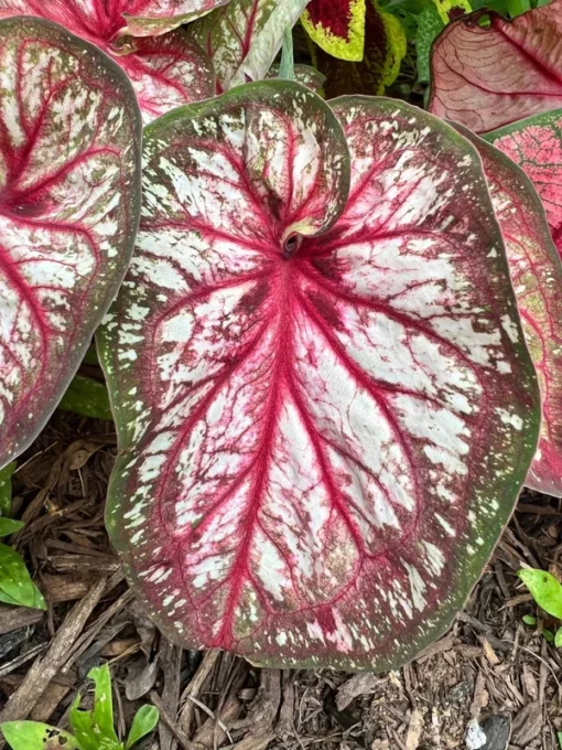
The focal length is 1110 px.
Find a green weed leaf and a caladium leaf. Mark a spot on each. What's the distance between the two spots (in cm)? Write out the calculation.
Green weed leaf: pixel (86, 398), depth ≈ 56.0 cm
Caladium leaf: pixel (314, 381), depth ≈ 46.3 cm
Offset in the image plane ≈ 11.3 cm
Depth offset = 56.0 - 46.3 = 9.7 cm
Straight-line distance = √(offset in the image plane² + depth offset²) = √(11.3² + 9.7²) = 14.9 cm
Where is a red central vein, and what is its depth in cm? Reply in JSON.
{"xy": [263, 449], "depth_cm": 46.4}
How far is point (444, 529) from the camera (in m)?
0.443
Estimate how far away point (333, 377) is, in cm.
46.0
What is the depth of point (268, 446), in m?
0.464
